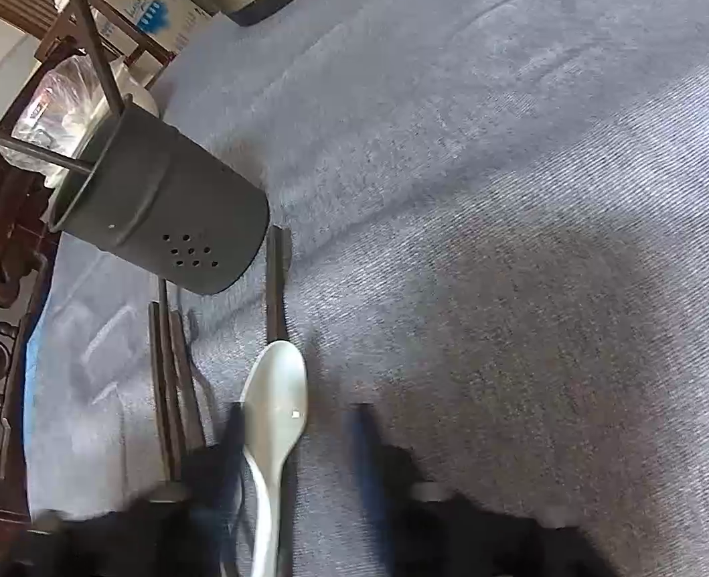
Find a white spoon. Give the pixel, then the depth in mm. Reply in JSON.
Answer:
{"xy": [278, 423], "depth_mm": 157}

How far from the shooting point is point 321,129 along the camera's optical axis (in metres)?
0.228

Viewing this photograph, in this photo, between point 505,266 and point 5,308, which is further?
point 5,308

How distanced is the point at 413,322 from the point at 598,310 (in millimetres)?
68

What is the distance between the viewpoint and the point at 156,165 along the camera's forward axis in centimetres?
16.5

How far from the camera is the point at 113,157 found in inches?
5.77

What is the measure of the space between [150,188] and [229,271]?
0.064m

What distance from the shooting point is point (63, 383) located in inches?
12.53

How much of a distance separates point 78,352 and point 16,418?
0.766ft

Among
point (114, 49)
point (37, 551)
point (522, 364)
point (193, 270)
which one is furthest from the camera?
point (114, 49)

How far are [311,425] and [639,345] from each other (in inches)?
4.90

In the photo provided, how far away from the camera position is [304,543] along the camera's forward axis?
0.451 ft

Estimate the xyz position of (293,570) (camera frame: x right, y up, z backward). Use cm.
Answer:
(-2.0, -11.1, -13.4)

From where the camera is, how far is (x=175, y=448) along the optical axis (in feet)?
0.643

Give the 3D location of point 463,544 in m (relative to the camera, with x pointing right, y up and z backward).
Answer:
(0.025, -0.052, -0.072)

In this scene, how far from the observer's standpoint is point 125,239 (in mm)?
170

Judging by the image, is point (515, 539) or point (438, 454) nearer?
point (515, 539)

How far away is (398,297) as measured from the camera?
159mm
